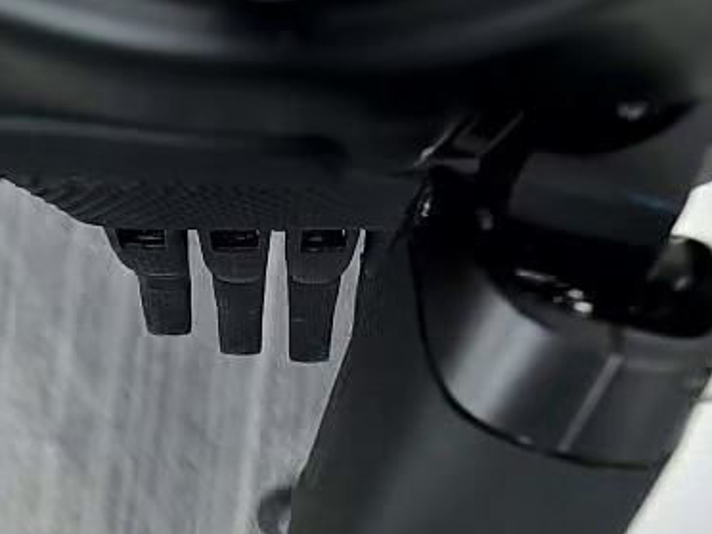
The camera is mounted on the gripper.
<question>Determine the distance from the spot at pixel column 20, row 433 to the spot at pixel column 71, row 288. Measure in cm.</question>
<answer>15.4cm.</answer>
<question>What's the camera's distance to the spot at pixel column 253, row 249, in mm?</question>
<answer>136mm.</answer>
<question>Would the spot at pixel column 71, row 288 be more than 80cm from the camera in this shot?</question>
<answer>No.</answer>
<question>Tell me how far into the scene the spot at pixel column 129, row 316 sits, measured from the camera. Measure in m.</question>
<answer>0.567m.</answer>
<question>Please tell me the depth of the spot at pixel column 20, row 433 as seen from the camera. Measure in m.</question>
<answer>0.529m.</answer>
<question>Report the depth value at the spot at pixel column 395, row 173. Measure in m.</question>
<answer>0.065m.</answer>
